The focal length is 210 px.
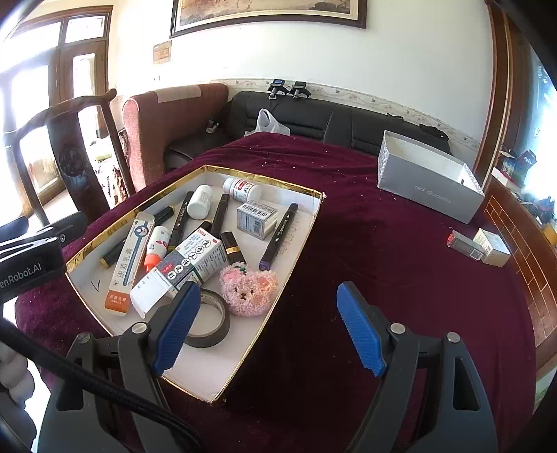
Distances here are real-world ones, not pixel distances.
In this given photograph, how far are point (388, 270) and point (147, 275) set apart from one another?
294 mm

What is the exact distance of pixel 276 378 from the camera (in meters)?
0.154

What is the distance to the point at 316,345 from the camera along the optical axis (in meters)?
0.181

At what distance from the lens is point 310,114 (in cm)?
132.2

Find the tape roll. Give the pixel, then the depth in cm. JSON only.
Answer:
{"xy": [208, 322], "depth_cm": 19.1}

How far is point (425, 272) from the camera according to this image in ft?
0.849

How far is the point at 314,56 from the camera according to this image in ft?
4.046

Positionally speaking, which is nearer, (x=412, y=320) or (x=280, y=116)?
(x=412, y=320)

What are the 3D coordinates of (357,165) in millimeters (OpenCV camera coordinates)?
(250, -179, 543)

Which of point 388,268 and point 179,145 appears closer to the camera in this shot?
point 388,268

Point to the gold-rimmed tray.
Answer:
(309, 227)

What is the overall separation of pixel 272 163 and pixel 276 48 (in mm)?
1523

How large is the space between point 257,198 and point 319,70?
1.565m

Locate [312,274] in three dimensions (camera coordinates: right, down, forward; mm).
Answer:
(53, 54, 252)

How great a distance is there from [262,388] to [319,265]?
16.4cm

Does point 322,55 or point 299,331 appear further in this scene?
point 322,55

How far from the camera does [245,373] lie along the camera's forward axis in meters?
0.156

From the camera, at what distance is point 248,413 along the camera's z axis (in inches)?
4.98

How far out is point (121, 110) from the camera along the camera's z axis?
212.3 centimetres
